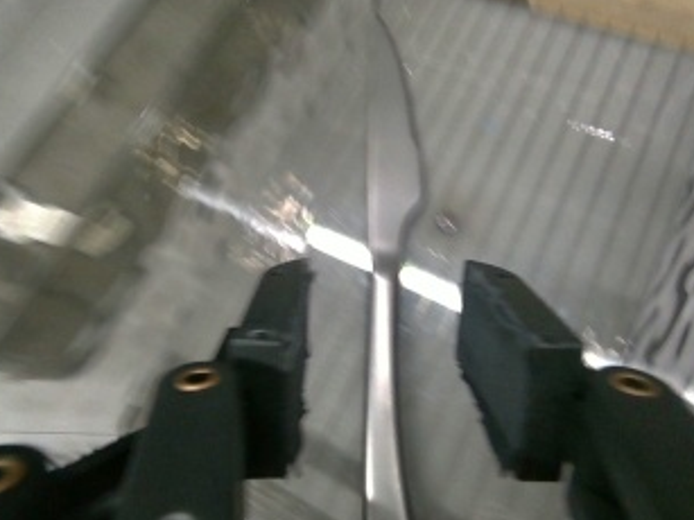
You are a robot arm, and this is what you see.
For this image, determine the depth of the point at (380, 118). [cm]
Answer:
21.0 centimetres
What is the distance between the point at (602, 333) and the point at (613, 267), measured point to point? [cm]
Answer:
2.5 centimetres
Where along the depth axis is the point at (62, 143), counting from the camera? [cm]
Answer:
22.8 centimetres
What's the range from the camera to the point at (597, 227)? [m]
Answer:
0.184 metres
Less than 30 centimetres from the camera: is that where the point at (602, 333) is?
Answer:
yep
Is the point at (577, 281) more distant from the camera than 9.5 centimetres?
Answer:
yep
